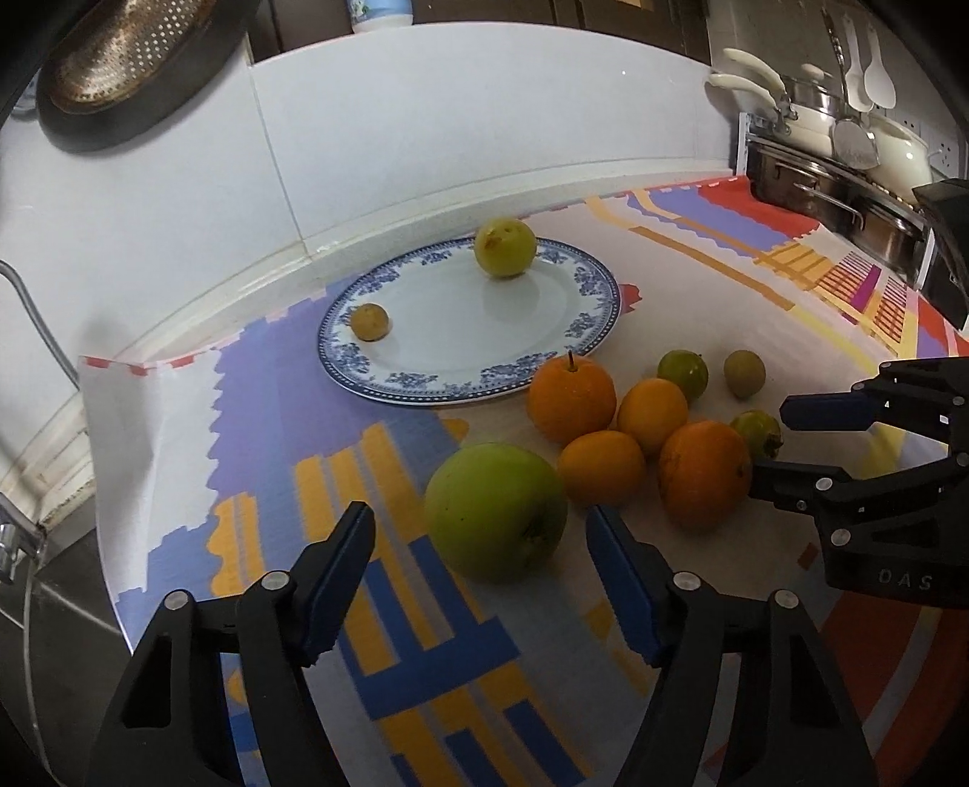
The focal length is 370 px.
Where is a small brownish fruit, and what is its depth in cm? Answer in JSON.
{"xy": [370, 321], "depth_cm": 24.0}
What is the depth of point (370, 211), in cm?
30.3
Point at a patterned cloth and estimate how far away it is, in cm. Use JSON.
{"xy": [267, 424], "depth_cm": 21.2}
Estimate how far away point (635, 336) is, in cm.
21.8
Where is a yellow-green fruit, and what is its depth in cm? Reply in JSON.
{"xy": [504, 247], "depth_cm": 25.7}
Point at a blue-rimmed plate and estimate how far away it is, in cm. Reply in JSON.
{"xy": [597, 306], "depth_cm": 22.7}
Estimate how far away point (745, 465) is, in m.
0.11
